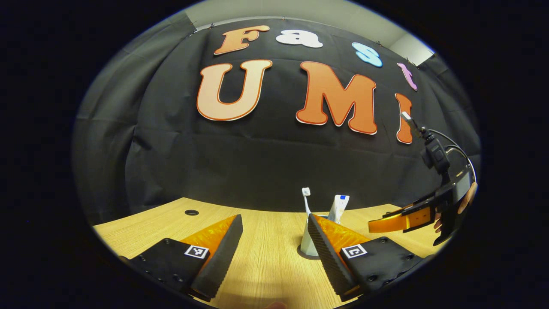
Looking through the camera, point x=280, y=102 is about 461 mm away.
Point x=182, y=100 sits 455 mm from the camera.
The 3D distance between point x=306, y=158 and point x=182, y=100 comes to 598 mm.
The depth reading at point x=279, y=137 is 486 mm.
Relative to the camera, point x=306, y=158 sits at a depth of 505 mm.
